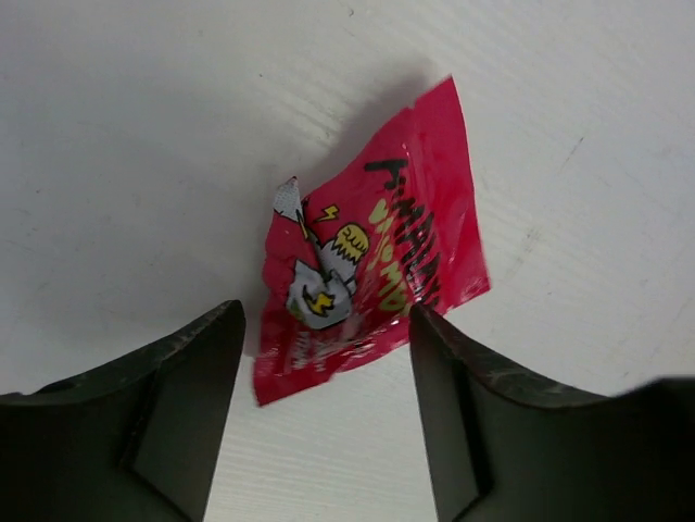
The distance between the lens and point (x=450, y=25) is 13.7 cm.
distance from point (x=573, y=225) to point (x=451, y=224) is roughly 7.1 cm
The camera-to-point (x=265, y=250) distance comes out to 14.7 cm.
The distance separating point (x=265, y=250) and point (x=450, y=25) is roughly 9.5 cm.
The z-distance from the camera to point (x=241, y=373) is 16.2 cm.
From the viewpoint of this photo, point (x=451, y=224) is 14.2 cm away.
